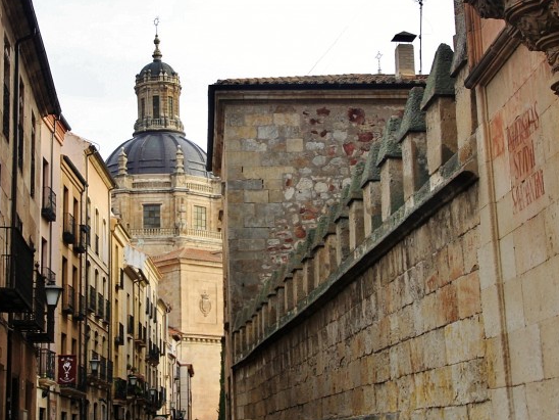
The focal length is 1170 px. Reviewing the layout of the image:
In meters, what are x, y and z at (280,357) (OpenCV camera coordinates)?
(0.00, 2.06, 16.47)

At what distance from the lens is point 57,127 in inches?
1223

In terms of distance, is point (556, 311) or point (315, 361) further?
point (315, 361)

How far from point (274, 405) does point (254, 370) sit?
3.13 metres

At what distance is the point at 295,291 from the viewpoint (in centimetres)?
1455

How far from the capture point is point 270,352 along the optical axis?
1764 cm

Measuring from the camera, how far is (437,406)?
8067mm

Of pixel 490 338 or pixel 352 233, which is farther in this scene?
pixel 352 233

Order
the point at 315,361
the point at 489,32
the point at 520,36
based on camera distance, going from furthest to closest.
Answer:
the point at 315,361 → the point at 489,32 → the point at 520,36

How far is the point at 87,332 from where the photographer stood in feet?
135

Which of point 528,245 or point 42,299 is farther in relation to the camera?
point 42,299

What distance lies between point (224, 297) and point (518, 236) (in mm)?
19914

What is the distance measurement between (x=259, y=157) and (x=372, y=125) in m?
2.29

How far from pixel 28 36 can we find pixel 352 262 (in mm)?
9701

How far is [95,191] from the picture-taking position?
43.5 metres

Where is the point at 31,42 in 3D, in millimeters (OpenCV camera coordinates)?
(-4054, -2733, 18851)

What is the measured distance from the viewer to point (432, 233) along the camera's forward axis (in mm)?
8042

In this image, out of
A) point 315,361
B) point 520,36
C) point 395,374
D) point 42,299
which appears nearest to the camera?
point 520,36

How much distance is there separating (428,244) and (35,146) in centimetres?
1485

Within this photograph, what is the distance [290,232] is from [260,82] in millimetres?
2961

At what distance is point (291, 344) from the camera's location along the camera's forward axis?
50.1 ft

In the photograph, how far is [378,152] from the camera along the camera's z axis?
9354mm

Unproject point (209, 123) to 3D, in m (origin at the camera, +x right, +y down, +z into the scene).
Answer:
(-1.48, -1.84, 24.72)
